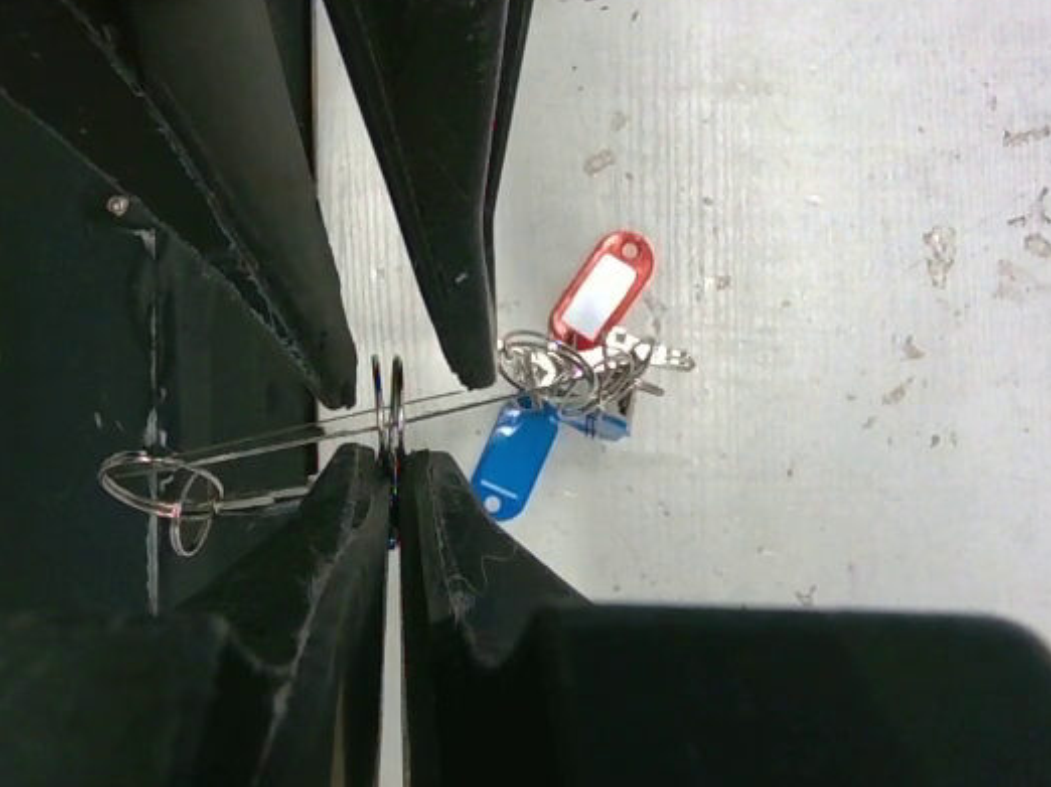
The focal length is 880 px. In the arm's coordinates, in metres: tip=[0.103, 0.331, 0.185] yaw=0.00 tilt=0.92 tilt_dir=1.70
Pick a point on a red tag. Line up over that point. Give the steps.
Red tag: at (603, 290)
Where the gripper would land: (480, 419)
Gap right in the picture: about 0.045 m
Gap up in the picture: about 0.048 m
Picture right, in the arm's axes = (cos(yaw), sin(yaw)) = (cos(0.00), sin(0.00)) = (1.000, 0.000)
Picture up, in the arm's axes = (-sin(yaw), cos(yaw)) = (0.000, 1.000)
Move = gap right * picture right + gap up * picture up = 0.045 * (1.000, 0.000) + 0.048 * (0.000, 1.000) = (0.045, 0.048) m
New position = tip + move = (0.103, 0.331) + (0.045, 0.048) = (0.148, 0.379) m
Distance to move = sqrt(0.045^2 + 0.048^2) = 0.066 m
Lined up already (within 0.02 m)? 0.066 >= 0.02, so no
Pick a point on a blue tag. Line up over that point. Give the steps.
Blue tag: at (526, 427)
Where the gripper would land: (480, 419)
Gap right in the picture: about 0.017 m
Gap up in the picture: about -0.003 m
Picture right, in the arm's axes = (cos(yaw), sin(yaw)) = (cos(0.00), sin(0.00)) = (1.000, 0.000)
Picture up, in the arm's axes = (-sin(yaw), cos(yaw)) = (0.000, 1.000)
Move = gap right * picture right + gap up * picture up = 0.017 * (1.000, 0.000) + (-0.003) * (0.000, 1.000) = (0.017, -0.003) m
New position = tip + move = (0.103, 0.331) + (0.017, -0.003) = (0.120, 0.328) m
Distance to move = sqrt(0.017^2 + (-0.003)^2) = 0.017 m
Lined up already (within 0.02 m)? 0.017 < 0.02, so yes
